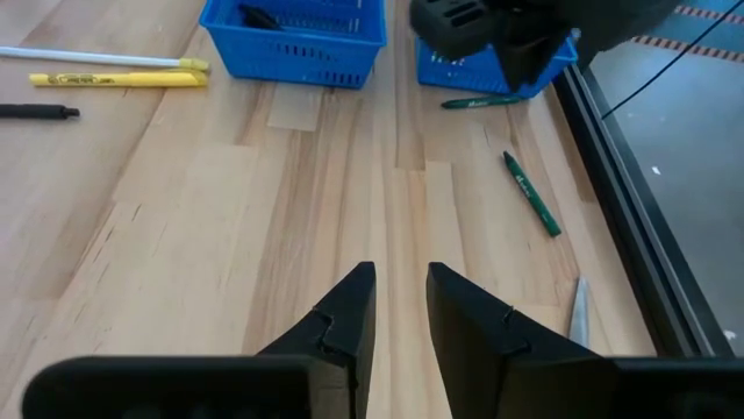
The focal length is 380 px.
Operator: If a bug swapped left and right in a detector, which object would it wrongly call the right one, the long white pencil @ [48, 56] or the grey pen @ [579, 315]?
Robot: the long white pencil
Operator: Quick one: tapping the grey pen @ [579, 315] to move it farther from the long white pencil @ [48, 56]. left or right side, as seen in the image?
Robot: left
